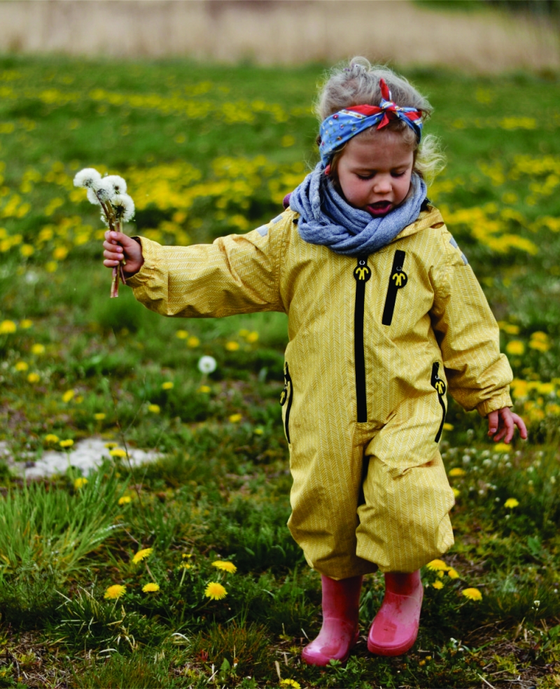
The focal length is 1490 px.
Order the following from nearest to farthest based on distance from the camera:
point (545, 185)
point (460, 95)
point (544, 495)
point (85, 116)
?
point (544, 495) → point (545, 185) → point (85, 116) → point (460, 95)

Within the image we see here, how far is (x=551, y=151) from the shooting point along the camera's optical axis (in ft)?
61.5

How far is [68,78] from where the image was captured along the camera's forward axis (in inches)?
949

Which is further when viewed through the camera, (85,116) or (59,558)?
(85,116)

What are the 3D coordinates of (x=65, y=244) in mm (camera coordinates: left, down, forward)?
(1644, -764, 11383)

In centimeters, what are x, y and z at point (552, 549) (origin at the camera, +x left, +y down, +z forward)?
(-102, 76, 555)

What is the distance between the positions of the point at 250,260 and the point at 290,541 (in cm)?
141

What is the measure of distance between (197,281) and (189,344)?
14.3 feet

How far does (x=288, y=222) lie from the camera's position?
14.1 feet

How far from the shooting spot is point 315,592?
16.5 feet

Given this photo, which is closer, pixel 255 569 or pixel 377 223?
pixel 377 223

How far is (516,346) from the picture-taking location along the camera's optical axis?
26.0ft

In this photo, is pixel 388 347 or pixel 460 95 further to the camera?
pixel 460 95

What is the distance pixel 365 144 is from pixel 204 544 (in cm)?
194

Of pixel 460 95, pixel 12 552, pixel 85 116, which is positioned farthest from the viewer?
pixel 460 95

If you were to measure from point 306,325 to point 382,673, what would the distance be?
1.07 meters

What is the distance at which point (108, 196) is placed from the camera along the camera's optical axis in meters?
4.04

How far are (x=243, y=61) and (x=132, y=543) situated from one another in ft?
90.4

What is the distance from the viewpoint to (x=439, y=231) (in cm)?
418

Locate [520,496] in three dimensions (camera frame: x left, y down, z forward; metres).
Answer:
(-0.95, 0.60, 5.87)

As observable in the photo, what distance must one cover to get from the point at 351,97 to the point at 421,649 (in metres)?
1.70

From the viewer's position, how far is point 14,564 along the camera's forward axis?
4.87 m

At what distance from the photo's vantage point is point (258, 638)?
4.45 meters
